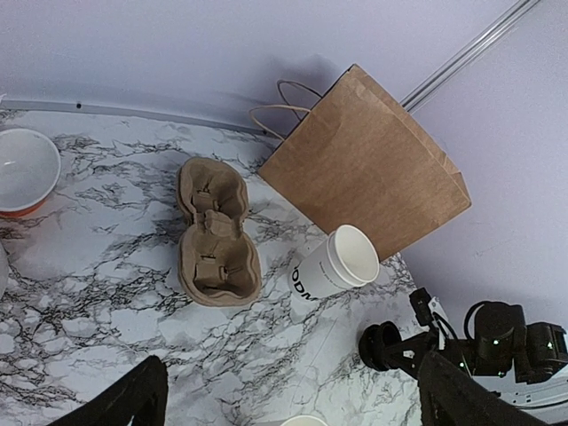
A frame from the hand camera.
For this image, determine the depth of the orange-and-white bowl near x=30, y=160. 27 centimeters
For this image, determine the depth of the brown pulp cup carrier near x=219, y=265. 40 centimeters
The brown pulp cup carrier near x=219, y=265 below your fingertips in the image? nope
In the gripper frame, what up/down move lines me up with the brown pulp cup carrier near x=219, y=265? down 14 centimeters
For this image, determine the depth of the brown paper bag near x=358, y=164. 49 centimeters
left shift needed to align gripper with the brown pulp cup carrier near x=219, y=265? yep
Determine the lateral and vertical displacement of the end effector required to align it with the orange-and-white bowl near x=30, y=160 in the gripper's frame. left 32 centimeters and up 4 centimeters
